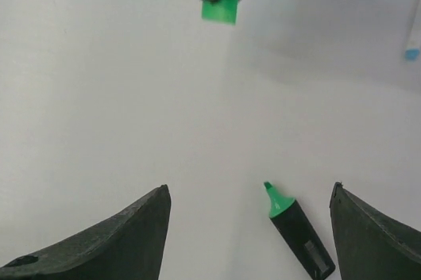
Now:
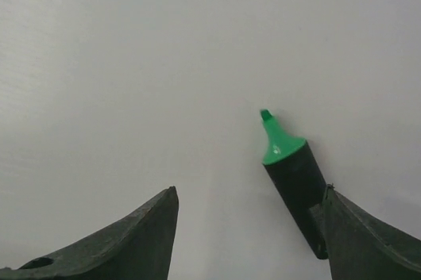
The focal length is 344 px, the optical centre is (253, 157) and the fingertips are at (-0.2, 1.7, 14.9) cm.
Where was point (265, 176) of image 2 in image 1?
[270, 226]
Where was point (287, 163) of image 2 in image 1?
[285, 214]
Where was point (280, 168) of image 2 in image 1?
[281, 218]
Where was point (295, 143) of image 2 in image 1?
[288, 201]
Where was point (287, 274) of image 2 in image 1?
out of view
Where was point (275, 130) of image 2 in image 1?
[275, 194]
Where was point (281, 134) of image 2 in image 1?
[279, 196]
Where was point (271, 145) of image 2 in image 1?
[273, 204]
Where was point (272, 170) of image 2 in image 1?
[276, 221]
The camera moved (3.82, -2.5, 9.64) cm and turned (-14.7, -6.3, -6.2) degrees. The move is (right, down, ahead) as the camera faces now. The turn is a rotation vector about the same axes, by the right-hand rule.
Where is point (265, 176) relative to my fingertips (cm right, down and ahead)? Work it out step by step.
Same point in image 1: (270, 226)
Lens distortion: small
With the camera's turn undone = (270, 226) rotated by (14.7, 6.3, 6.2) degrees = (305, 141)
Parallax in x = 305 − 265 = 40 px
Pixels from centre = 305 − 253 = 52 px
Depth = (focal length × move right − pixels from centre × move ahead) / parallax = (344 × 3.82 − 52 × 9.64) / 40 = (1314.08 − 501.28) / 40 = 812.8 / 40 = 20.3 cm
Right of the camera = (x − centre x) × depth / focal length = (265 − 253) × 20.3 / 344 = 0.7 cm
Down from the camera = (y − centre y) × depth / focal length = (176 − 157) × 20.3 / 344 = 1.1 cm
Offset = (right, down, depth) − fingertips = (0.7, 1.1, 20.3) − (-0.2, 1.7, 14.9) = (0.9, -0.6, 5.4) cm
Would closing now pinch that exact spot? no
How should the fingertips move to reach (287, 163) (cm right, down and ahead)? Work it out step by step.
Same point in image 1: (285, 214)
Lens distortion: small
With the camera's turn undone = (285, 214) rotated by (14.7, 6.3, 6.2) degrees = (322, 131)
Parallax in x = 322 − 287 = 35 px
Pixels from centre = 322 − 253 = 69 px
Depth = (focal length × move right − pixels from centre × move ahead) / parallax = (344 × 3.82 − 69 × 9.64) / 35 = (1314.08 − 665.16) / 35 = 648.92 / 35 = 18.5 cm
Right of the camera = (x − centre x) × depth / focal length = (287 − 253) × 18.5 / 344 = 1.8 cm
Down from the camera = (y − centre y) × depth / focal length = (163 − 157) × 18.5 / 344 = 0.3 cm
Offset = (right, down, depth) − fingertips = (1.8, 0.3, 18.5) − (-0.2, 1.7, 14.9) = (2.0, -1.4, 3.6) cm
Would closing now pinch that exact spot? no
